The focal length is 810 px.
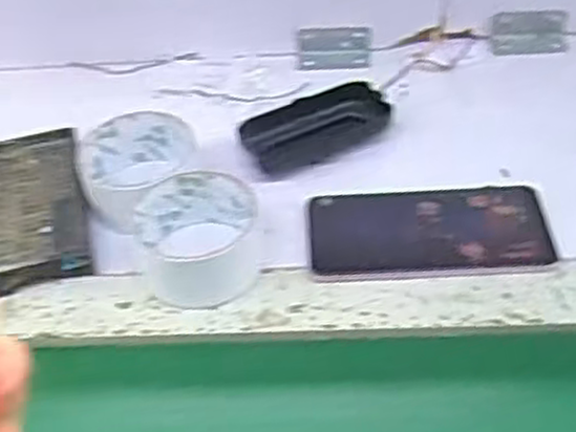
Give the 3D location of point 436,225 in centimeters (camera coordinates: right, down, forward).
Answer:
(9.7, 0.6, 53.0)

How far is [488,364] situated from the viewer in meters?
0.575

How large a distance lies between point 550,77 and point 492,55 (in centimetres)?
4.9

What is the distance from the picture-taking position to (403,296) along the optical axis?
49.9 cm

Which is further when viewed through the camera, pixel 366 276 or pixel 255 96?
pixel 255 96

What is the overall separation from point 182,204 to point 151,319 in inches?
3.29

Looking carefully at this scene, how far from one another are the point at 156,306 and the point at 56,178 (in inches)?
5.44

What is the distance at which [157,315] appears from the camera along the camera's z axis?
500mm

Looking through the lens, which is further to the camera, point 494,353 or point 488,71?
point 488,71

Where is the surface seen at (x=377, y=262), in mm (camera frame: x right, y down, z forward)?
(57, 30, 517)

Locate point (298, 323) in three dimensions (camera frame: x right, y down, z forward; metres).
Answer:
(0.006, 0.065, 0.489)

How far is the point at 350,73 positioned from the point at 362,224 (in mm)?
167

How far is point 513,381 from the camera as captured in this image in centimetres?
56.4

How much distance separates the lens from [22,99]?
26.25 inches

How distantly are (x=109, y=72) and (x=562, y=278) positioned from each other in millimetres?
402

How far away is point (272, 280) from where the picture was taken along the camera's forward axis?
51.2 cm

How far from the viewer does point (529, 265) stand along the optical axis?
0.502 m

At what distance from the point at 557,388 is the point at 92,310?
0.309 m

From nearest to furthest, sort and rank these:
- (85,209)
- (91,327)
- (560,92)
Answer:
1. (91,327)
2. (85,209)
3. (560,92)

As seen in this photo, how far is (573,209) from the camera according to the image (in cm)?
52.7

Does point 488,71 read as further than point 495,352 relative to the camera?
Yes

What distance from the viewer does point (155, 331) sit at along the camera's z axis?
49.1cm

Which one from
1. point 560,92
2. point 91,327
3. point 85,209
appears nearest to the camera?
point 91,327
